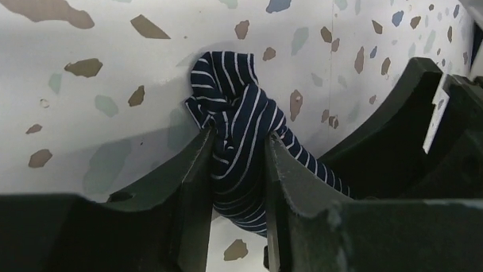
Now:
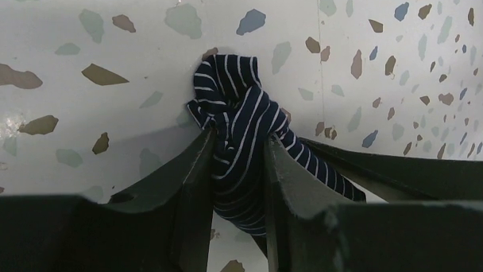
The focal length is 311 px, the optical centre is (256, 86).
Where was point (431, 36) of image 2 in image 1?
[419, 46]
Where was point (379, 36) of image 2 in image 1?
[379, 37]
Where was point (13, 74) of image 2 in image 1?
[70, 11]
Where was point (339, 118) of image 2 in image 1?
[341, 108]
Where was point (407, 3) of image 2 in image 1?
[402, 11]
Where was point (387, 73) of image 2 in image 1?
[382, 73]
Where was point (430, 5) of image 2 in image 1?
[419, 17]
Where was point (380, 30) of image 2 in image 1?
[380, 32]
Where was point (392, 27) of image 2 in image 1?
[390, 31]
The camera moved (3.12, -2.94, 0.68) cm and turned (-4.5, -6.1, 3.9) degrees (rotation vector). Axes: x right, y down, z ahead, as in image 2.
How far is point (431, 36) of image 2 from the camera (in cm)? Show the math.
Same point in image 1: (419, 46)
Lens distortion: small
Without the rotation = (419, 46) rotated by (4.5, 6.1, -3.9) degrees = (463, 4)
Shift in x = 463 - 431 = 32 px
Pixels from centre = 463 - 256 = 207 px
Depth = (focal length × move right - pixels from centre × move ahead) / shift = (311 × 3.12 - 207 × 0.68) / 32 = (970.32 - 140.76) / 32 = 829.56 / 32 = 25.9 cm
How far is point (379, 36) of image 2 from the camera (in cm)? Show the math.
Same point in image 1: (379, 37)
Lens distortion: small
Without the rotation = (379, 37) rotated by (4.5, 6.1, -3.9) degrees = (417, -2)
Shift in x = 417 - 379 = 38 px
Pixels from centre = 417 - 256 = 161 px
Depth = (focal length × move right - pixels from centre × move ahead) / shift = (311 × 3.12 - 161 × 0.68) / 38 = (970.32 - 109.48) / 38 = 860.84 / 38 = 22.7 cm
